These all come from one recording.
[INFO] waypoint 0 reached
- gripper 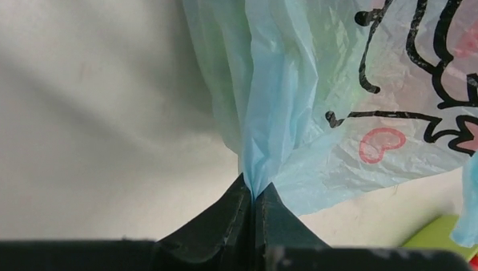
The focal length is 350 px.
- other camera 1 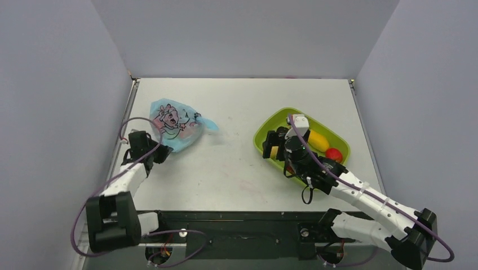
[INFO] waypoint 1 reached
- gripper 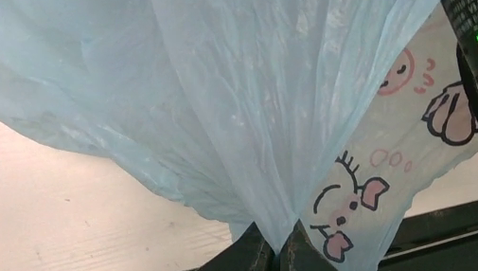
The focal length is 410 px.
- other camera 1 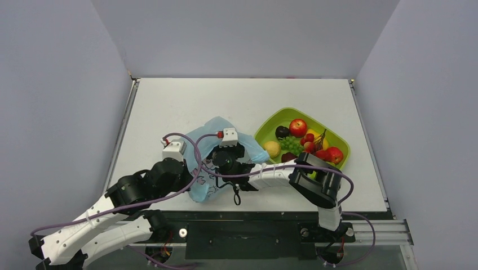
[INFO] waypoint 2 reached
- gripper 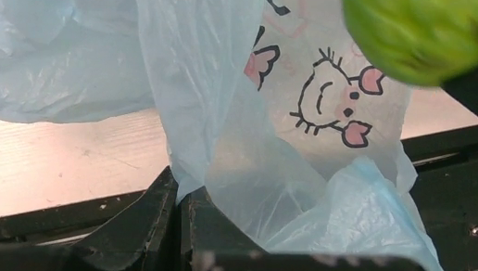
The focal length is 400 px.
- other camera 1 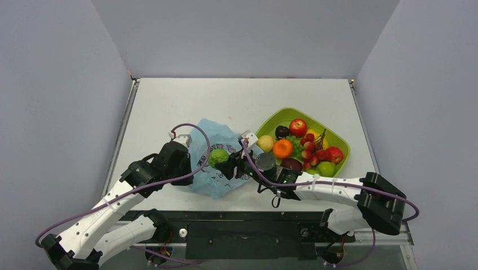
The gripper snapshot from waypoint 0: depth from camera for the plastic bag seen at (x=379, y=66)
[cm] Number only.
13.5

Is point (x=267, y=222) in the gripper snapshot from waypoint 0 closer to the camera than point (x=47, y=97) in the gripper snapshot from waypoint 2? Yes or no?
yes

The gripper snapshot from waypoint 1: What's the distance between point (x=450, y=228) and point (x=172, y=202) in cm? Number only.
24.2

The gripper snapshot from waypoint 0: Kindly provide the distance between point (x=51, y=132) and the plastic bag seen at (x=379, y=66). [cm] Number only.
13.9

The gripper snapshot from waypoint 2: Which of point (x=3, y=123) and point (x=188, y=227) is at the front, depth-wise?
point (x=188, y=227)

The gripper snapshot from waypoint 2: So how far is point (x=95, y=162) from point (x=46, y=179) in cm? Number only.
3.7

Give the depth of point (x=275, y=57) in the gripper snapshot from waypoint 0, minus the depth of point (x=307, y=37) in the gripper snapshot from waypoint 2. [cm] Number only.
-15.0

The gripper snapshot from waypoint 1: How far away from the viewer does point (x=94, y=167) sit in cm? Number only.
30.8

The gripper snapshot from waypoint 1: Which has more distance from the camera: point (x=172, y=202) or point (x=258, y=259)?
point (x=172, y=202)

